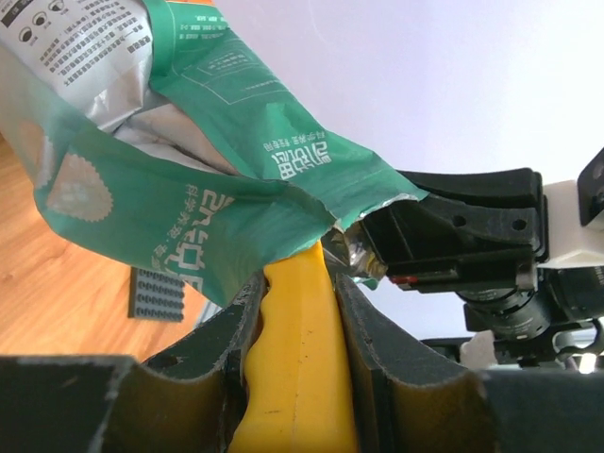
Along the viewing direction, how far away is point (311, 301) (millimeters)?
111mm
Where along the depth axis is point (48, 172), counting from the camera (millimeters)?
226mm
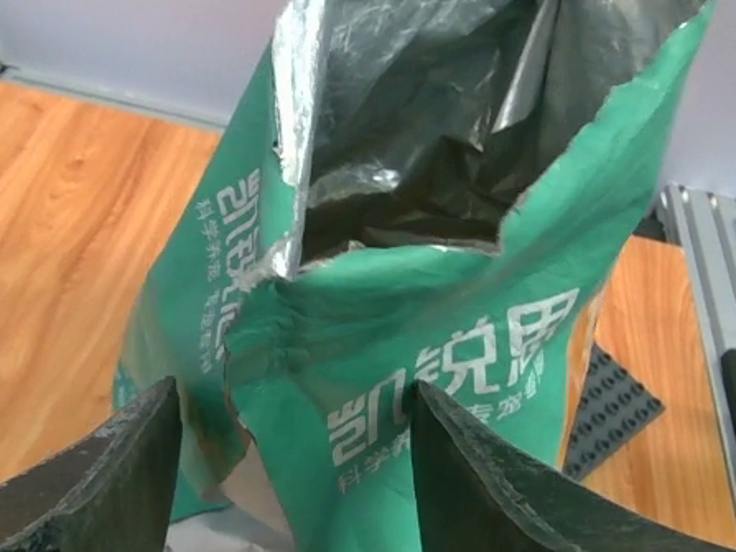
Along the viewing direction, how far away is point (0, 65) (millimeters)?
710mm
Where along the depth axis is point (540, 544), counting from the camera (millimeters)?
74mm
